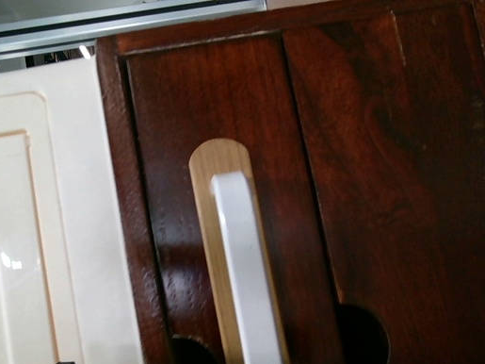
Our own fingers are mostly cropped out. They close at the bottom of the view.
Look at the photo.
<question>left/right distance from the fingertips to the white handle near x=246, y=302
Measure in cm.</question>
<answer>It comes to 2.7 cm to the right.</answer>
